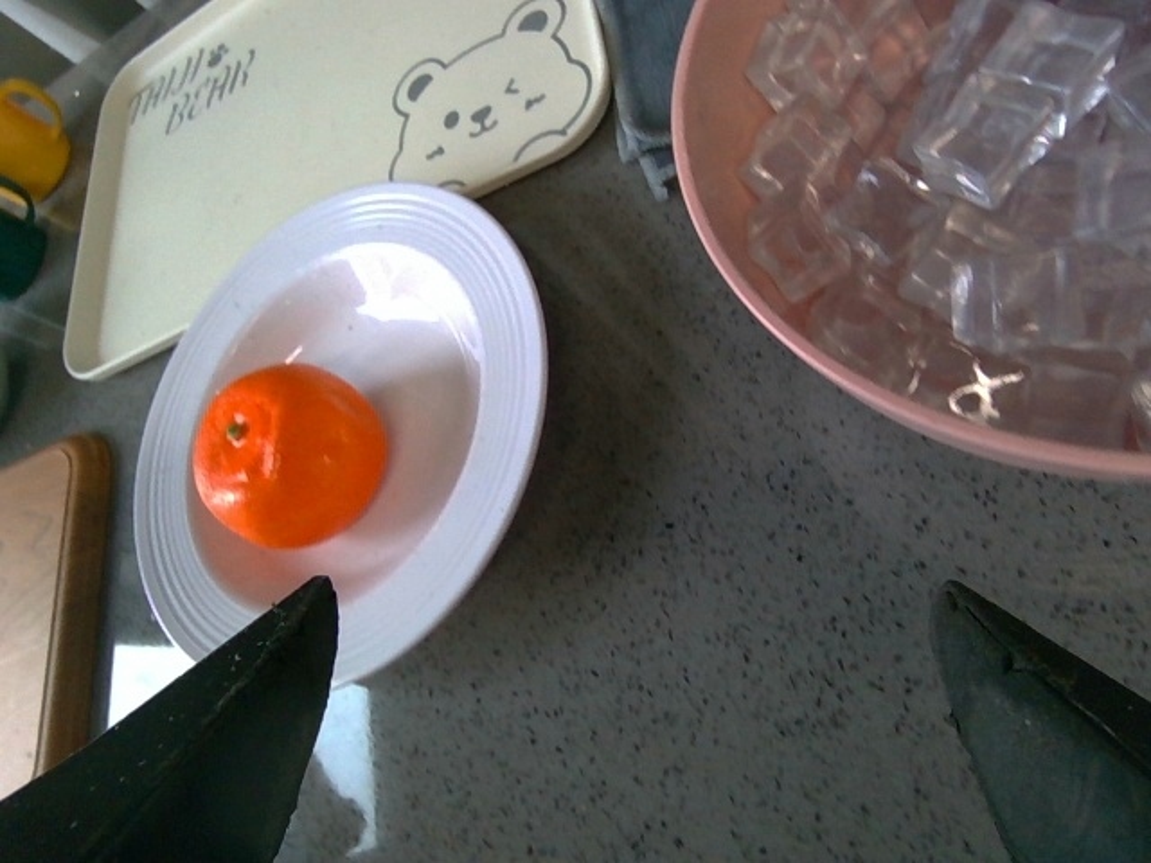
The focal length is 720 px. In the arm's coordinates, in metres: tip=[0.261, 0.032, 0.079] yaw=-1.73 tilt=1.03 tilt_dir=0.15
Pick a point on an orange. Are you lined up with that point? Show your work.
Orange: at (290, 450)
Spot straight below the gripper: (807, 687)
Gap right in the image ≈ -0.160 m
Gap up in the image ≈ 0.081 m
Image right, in the arm's axes = (cos(yaw), sin(yaw)) = (cos(-1.73), sin(-1.73)) = (-0.159, -0.987)
Image up, in the arm's axes = (-sin(yaw), cos(yaw)) = (0.987, -0.159)
Move = gap right × image right + gap up × image up = -0.160 × (-0.159, -0.987) + 0.081 × (0.987, -0.159) = (0.105, 0.145) m
New position = tip + move = (0.261, 0.032) + (0.105, 0.145) = (0.366, 0.177) m
Length of the move = √(0.105² + 0.145²) = 0.179 m
Lined up (within 0.02 m)? 0.179 ≥ 0.02, so no
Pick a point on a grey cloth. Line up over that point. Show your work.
Grey cloth: at (641, 27)
Spot straight below the gripper: (807, 687)
Gap right in the image ≈ -0.030 m
Gap up in the image ≈ 0.265 m
Image right, in the arm's axes = (cos(yaw), sin(yaw)) = (cos(-1.73), sin(-1.73)) = (-0.159, -0.987)
Image up, in the arm's axes = (-sin(yaw), cos(yaw)) = (0.987, -0.159)
Move = gap right × image right + gap up × image up = -0.030 × (-0.159, -0.987) + 0.265 × (0.987, -0.159) = (0.266, -0.013) m
New position = tip + move = (0.261, 0.032) + (0.266, -0.013) = (0.527, 0.019) m
Length of the move = √(0.266² + (-0.013)²) = 0.266 m
Lined up to begin with (within 0.02 m)? 0.266 ≥ 0.02, so no
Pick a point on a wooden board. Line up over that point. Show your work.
Wooden board: at (54, 493)
Spot straight below the gripper: (807, 687)
Gap right in the image ≈ -0.390 m
Gap up in the image ≈ 0.113 m
Image right, in the arm's axes = (cos(yaw), sin(yaw)) = (cos(-1.73), sin(-1.73)) = (-0.159, -0.987)
Image up, in the arm's axes = (-sin(yaw), cos(yaw)) = (0.987, -0.159)
Move = gap right × image right + gap up × image up = -0.390 × (-0.159, -0.987) + 0.113 × (0.987, -0.159) = (0.174, 0.367) m
New position = tip + move = (0.261, 0.032) + (0.174, 0.367) = (0.435, 0.399) m
Length of the move = √(0.174² + 0.367²) = 0.406 m
Lined up to begin with (within 0.02 m)? 0.406 ≥ 0.02, so no
